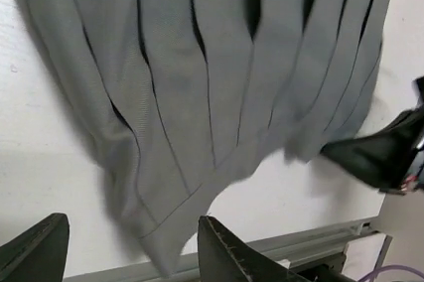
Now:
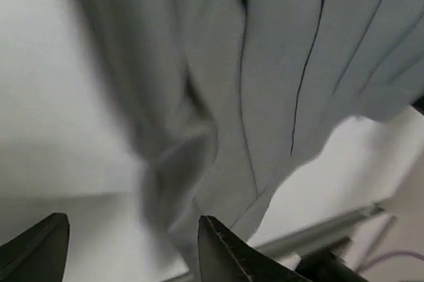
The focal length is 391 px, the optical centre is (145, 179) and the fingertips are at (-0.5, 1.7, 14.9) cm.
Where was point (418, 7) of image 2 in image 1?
[288, 64]
